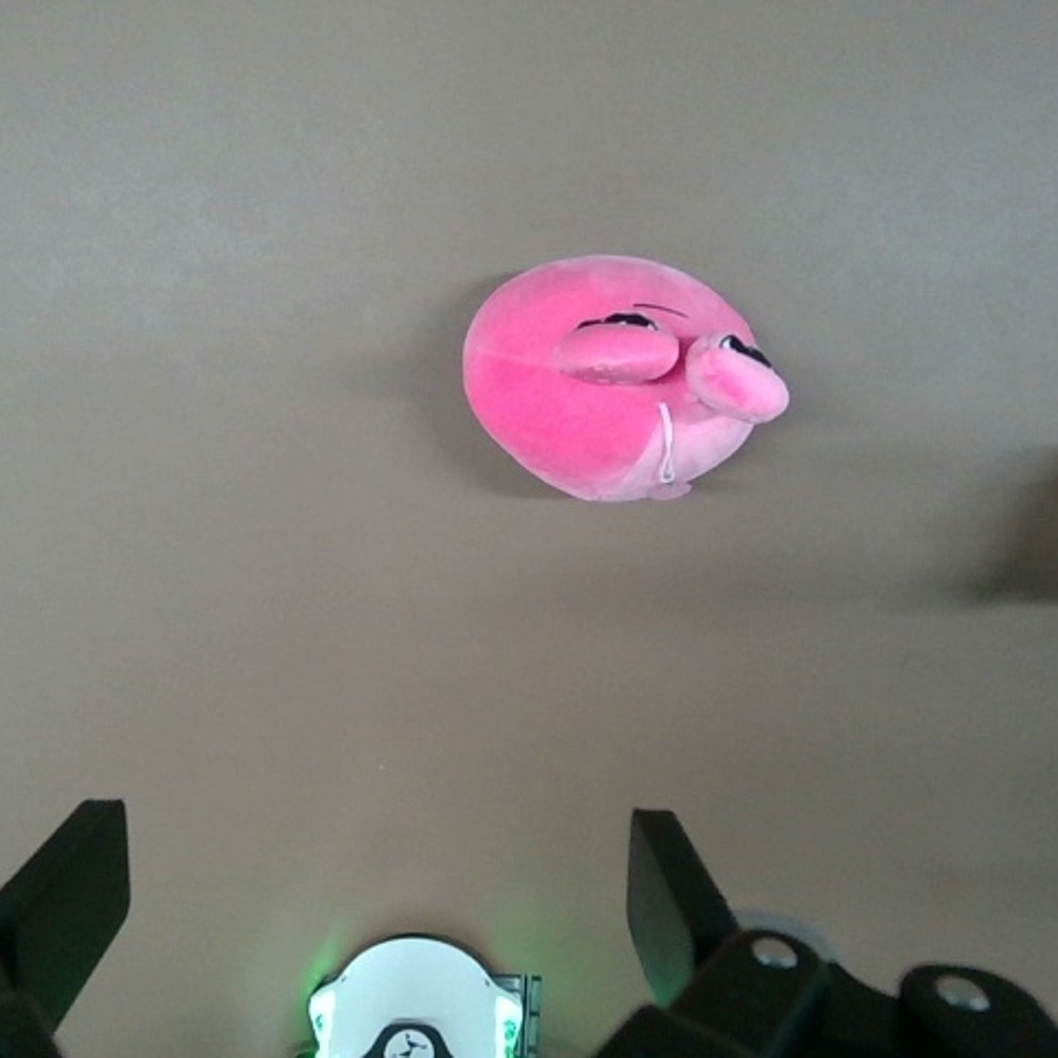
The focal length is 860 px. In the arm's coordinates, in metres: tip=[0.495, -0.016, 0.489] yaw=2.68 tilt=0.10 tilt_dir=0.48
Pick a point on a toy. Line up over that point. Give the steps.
Toy: pixel (613, 380)
Spot straight below the gripper: (458, 512)
Gap right in the image ≈ 0.089 m
Gap up in the image ≈ 0.093 m
Image right, in the arm's axes = (cos(yaw), sin(yaw)) = (cos(2.68), sin(2.68)) = (-0.895, 0.445)
Image up, in the arm's axes = (-sin(yaw), cos(yaw)) = (-0.445, -0.895)
Move = gap right × image right + gap up × image up = 0.089 × (-0.895, 0.445) + 0.093 × (-0.445, -0.895) = (-0.121, -0.044) m
Target = tip + move = (0.495, -0.016) + (-0.121, -0.044) = (0.374, -0.060) m
Length of the move = √((-0.121)² + (-0.044)²) = 0.129 m
Already lined up (within 0.02 m)? 0.129 ≥ 0.02, so no
